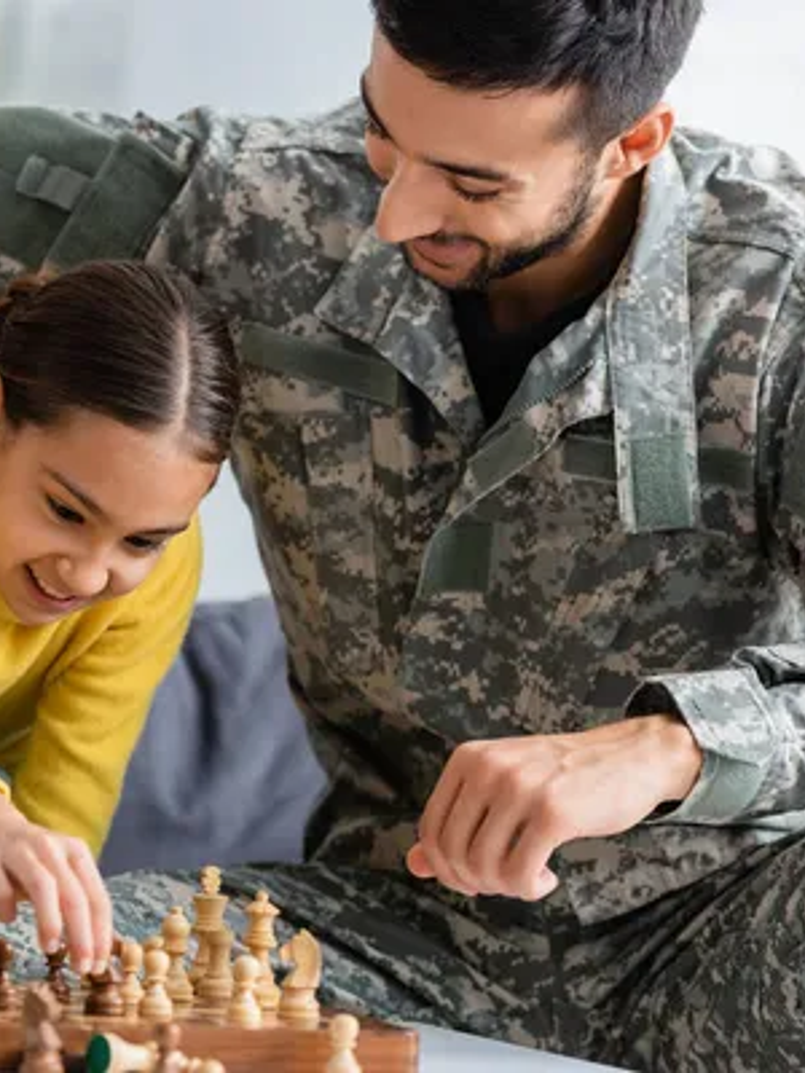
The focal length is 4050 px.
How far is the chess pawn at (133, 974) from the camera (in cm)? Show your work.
Endpoints: (130, 939), (134, 1018)
True size ≈ 4.2 cm
Size in the image = √((134 - 130)² + (1018 - 939)²) = 79 px
Depth = focal length · true size / size in the image = 4050 · 4.2 / 79 = 215.3 cm
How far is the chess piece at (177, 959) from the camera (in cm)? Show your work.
Endpoints: (175, 907), (180, 1010)
True size ≈ 5.6 cm
Size in the image = √((180 - 175)² + (1010 - 907)²) = 103 px
Depth = focal length · true size / size in the image = 4050 · 5.6 / 103 = 220.2 cm
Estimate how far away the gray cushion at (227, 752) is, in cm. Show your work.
Endpoints: (264, 596), (173, 870)
True size ≈ 22.1 cm
Size in the image = √((264 - 173)² + (870 - 596)²) = 289 px
Depth = focal length · true size / size in the image = 4050 · 22.1 / 289 = 309.7 cm
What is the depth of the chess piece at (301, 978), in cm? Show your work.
Endpoints: (302, 931), (299, 1026)
True size ≈ 5.1 cm
Size in the image = √((302 - 299)² + (1026 - 931)²) = 95 px
Depth = focal length · true size / size in the image = 4050 · 5.1 / 95 = 217.4 cm
